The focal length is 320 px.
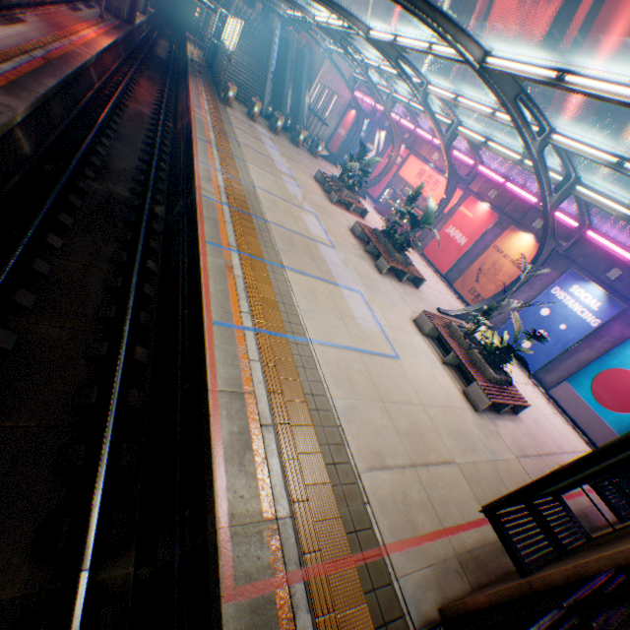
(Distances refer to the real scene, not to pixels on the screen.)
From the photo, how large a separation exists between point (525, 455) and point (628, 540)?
645 centimetres

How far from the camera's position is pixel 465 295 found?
18.0 m

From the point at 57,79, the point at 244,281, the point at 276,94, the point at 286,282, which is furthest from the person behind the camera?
the point at 276,94

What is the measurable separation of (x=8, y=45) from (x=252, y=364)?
46.9 ft

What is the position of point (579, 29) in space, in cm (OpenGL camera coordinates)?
(1429, 1546, -1703)

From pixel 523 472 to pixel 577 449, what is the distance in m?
5.27

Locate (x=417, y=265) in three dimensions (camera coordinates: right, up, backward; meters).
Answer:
(6.27, 3.03, -19.20)

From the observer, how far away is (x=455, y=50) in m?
7.41

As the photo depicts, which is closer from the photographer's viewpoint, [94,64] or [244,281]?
[244,281]

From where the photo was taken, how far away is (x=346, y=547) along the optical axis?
4.48m

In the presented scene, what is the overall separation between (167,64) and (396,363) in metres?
34.9

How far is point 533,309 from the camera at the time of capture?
15016 mm

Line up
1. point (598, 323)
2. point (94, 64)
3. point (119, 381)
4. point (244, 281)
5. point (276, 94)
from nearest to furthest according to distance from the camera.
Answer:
point (119, 381), point (244, 281), point (598, 323), point (94, 64), point (276, 94)

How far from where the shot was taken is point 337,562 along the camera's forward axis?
427 centimetres

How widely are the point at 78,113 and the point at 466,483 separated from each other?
17586mm

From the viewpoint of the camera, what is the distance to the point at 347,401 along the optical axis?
674cm

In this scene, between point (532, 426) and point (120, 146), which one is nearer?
point (532, 426)

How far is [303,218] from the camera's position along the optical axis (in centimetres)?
1405

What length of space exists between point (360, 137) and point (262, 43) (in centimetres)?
1298

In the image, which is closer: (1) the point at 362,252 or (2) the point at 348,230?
(1) the point at 362,252

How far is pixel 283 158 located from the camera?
67.4 ft

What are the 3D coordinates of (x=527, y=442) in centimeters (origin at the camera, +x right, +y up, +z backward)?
(663, -398, -984)

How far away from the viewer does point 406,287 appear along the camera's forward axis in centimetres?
1466
